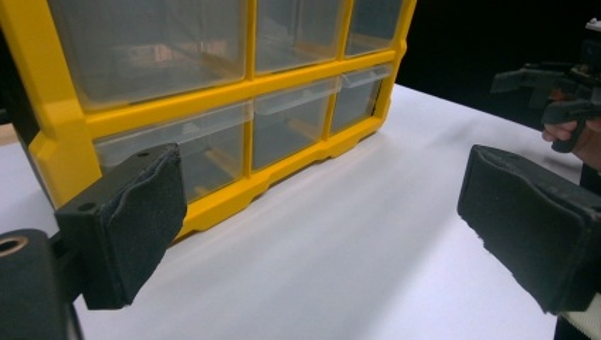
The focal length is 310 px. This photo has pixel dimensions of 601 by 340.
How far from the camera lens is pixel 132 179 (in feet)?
0.234

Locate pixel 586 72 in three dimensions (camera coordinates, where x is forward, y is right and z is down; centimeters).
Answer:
(37.5, 35.0, -12.0)

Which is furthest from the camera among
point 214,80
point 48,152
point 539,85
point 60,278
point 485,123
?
point 485,123

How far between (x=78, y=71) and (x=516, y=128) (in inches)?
24.86

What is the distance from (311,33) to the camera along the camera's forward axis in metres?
0.276

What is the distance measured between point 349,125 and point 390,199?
0.405ft

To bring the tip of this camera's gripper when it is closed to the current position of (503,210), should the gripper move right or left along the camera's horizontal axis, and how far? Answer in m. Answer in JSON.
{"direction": "right", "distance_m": 0.047}

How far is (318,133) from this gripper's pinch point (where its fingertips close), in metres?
0.261

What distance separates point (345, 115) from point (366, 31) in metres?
0.101

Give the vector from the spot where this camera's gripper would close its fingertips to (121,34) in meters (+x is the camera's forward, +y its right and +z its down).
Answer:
(0.058, -0.102, -0.069)

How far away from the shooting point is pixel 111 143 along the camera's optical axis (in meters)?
0.177

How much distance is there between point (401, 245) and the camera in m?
0.288

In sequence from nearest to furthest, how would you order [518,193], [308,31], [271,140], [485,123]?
1. [518,193]
2. [308,31]
3. [271,140]
4. [485,123]

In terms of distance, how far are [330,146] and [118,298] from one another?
0.325 meters

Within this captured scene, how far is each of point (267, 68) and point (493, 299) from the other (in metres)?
0.266

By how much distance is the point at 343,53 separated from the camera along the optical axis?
0.321 metres

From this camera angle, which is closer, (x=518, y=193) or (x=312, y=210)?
(x=518, y=193)

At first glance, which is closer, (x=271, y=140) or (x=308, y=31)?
(x=308, y=31)

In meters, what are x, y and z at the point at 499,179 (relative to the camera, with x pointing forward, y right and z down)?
(0.079, 0.052, 0.002)

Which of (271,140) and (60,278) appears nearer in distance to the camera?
(60,278)

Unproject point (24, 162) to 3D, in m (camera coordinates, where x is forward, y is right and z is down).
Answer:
(0.321, -0.290, -0.008)

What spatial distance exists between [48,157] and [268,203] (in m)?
0.192

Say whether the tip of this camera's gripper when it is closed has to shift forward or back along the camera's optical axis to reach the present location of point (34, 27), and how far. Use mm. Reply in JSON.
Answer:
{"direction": "forward", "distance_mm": 25}

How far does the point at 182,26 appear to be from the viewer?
0.188 meters

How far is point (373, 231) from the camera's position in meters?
0.300

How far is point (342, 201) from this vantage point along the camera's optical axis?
331mm

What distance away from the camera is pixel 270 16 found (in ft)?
0.768
